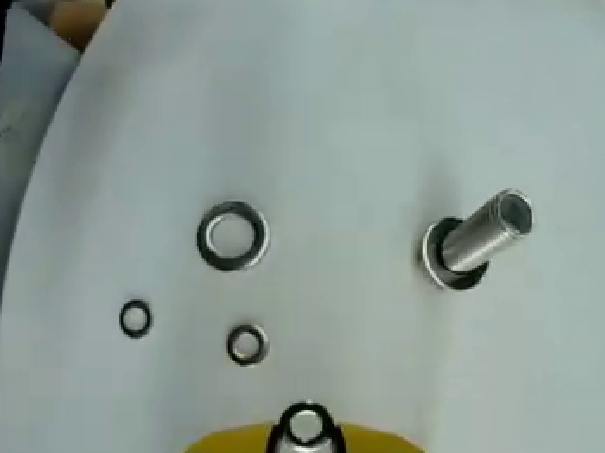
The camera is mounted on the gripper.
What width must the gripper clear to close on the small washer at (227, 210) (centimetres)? The span of the small washer at (227, 210) from edge to edge is 3.5 centimetres.
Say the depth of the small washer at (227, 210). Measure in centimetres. The distance from the camera to the small washer at (227, 210) comes out to 17.7 centimetres.
